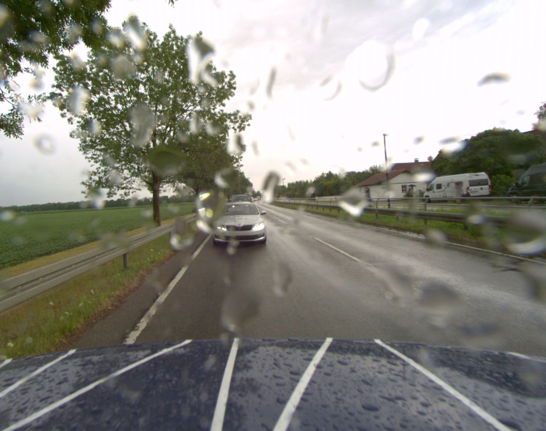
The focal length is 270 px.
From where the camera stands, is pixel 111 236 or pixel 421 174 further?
pixel 421 174

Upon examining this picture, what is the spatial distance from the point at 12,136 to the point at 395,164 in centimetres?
6185

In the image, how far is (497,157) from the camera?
28.2m

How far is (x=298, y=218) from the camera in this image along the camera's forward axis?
66.7 ft

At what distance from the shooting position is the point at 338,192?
185ft

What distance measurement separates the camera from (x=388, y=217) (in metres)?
14.5

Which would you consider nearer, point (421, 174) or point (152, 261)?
point (152, 261)

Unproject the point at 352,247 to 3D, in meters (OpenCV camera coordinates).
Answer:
(2.34, 0.97, 8.90)

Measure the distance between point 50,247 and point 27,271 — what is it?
758 cm

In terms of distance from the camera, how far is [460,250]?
8489mm

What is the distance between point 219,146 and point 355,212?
10520mm

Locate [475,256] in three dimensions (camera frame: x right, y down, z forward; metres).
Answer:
(6.07, 1.22, 9.42)

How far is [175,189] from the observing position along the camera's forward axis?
41.1 meters

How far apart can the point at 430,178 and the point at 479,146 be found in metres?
16.7

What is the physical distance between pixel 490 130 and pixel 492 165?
350 cm

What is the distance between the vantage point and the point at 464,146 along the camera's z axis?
30.7 meters

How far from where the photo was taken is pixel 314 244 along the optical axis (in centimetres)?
940

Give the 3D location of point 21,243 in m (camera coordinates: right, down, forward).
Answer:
(-18.78, 2.10, 18.10)

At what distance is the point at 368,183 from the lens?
4823 centimetres

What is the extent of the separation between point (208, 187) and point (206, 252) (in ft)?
121

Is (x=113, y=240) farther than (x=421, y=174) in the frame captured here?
No

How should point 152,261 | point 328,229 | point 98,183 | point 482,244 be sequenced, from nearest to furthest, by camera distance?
point 152,261 → point 482,244 → point 328,229 → point 98,183

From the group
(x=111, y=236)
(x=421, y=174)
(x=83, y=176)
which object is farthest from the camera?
(x=421, y=174)
